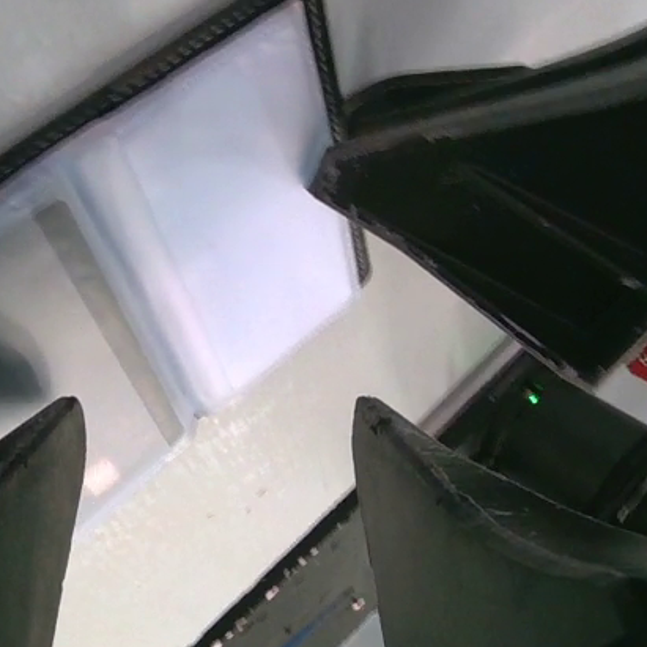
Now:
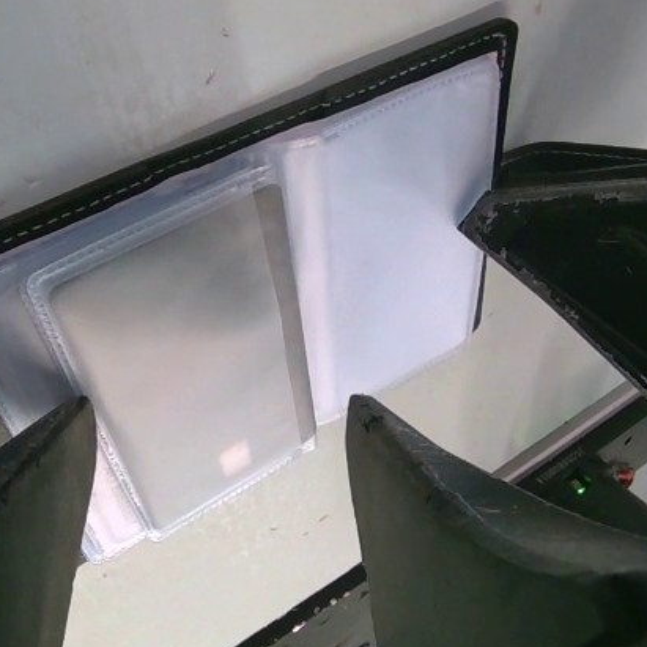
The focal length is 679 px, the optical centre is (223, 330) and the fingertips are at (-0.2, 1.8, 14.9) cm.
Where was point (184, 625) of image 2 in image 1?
[145, 623]
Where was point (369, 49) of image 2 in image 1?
[146, 32]
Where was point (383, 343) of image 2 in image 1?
[264, 318]
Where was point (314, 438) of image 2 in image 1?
[186, 436]
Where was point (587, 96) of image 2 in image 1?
[428, 17]
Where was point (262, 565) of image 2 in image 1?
[211, 553]
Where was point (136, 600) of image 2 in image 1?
[82, 615]
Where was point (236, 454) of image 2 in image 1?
[100, 473]
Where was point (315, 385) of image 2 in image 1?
[182, 382]
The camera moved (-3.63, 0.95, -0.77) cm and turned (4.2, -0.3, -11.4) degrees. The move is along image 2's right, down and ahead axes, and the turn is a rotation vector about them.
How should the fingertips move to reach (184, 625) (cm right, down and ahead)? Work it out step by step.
Same point in image 1: (145, 623)
Lens distortion: small
Without the rotation = (145, 623) rotated by (-4.2, 0.3, 11.4) degrees = (83, 662)
Shift in x = 83 - 184 = -101 px
Pixels from centre = 83 - 223 = -140 px
Depth = (focal length * move right - pixels from centre * move ahead) / shift = (679 * (-3.63) - (-140) * (-0.77)) / (-101) = (-2464.77 - 107.8) / (-101) = -2572.57 / (-101) = 25.5 cm
Right of the camera = (x - centre x) * depth / focal length = (184 - 223) * 25.5 / 679 = -1.5 cm
Down from the camera = (y - centre y) * depth / focal length = (625 - 330) * 25.5 / 679 = 11.1 cm
From the fingertips = (right, down, depth) - fingertips = (-1.5, 11.1, 25.5) - (-0.2, 1.8, 14.9) = (-1.3, 9.3, 10.6) cm
Is that point where the fingertips would close? no
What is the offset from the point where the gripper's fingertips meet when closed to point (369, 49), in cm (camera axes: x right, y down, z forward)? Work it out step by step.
Same point in image 1: (146, 32)
Lens distortion: small
Without the rotation = (146, 32) rotated by (-4.2, 0.3, 11.4) degrees = (206, 81)
Shift in x = 206 - 369 = -163 px
Pixels from centre = 206 - 223 = -17 px
Depth = (focal length * move right - pixels from centre * move ahead) / shift = (679 * (-3.63) - (-17) * (-0.77)) / (-163) = (-2464.77 - 13.09) / (-163) = -2477.86 / (-163) = 15.2 cm
Right of the camera = (x - centre x) * depth / focal length = (369 - 223) * 15.2 / 679 = 3.3 cm
Down from the camera = (y - centre y) * depth / focal length = (49 - 330) * 15.2 / 679 = -6.3 cm
From the fingertips = (right, down, depth) - fingertips = (3.3, -6.3, 15.2) - (-0.2, 1.8, 14.9) = (3.5, -8.1, 0.3) cm
Is that point where the fingertips would close? no
